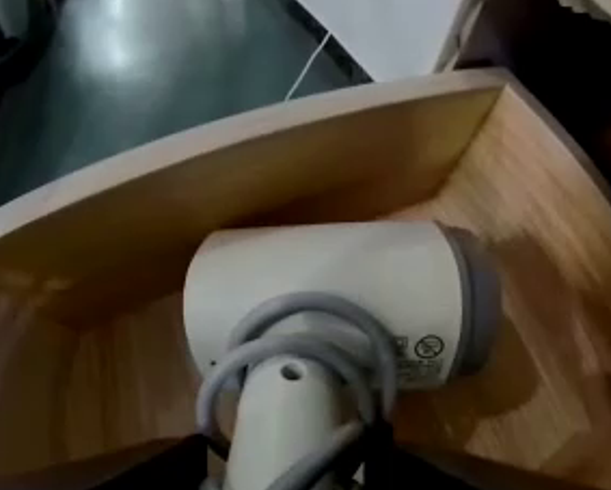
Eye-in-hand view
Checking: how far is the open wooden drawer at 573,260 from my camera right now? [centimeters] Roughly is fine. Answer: 14
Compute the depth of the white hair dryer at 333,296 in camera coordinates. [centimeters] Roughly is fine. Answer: 10
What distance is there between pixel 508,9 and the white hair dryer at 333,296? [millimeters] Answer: 164
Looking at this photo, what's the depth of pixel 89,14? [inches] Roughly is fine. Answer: 54
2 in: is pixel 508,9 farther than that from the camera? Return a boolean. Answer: True
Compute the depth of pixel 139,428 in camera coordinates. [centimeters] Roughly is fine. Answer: 16
